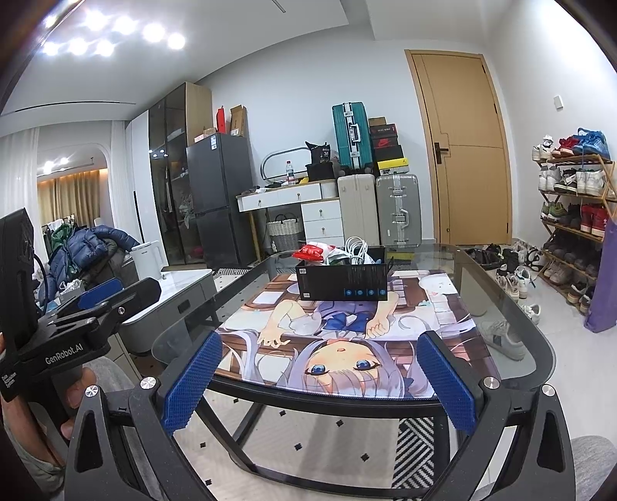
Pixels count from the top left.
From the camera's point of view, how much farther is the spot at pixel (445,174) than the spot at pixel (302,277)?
1.52 m.
